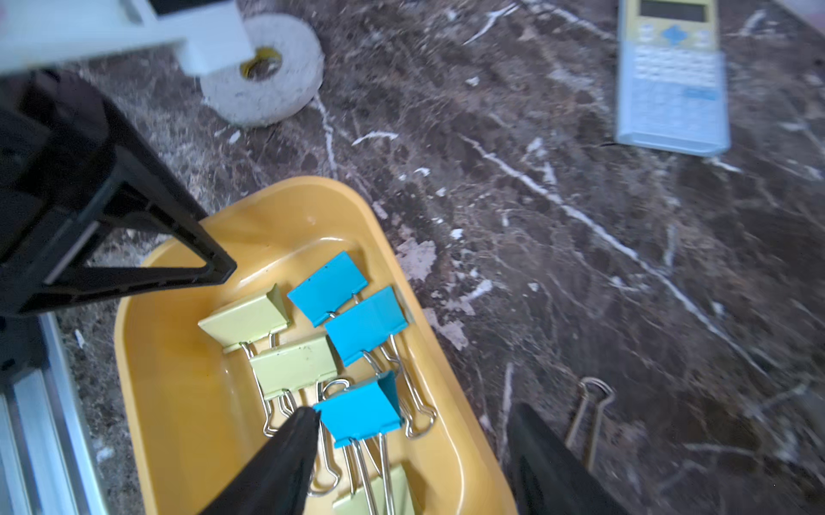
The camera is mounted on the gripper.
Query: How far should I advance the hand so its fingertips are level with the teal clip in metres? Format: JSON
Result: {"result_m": 0.057}
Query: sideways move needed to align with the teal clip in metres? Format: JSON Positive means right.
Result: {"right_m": -0.031}
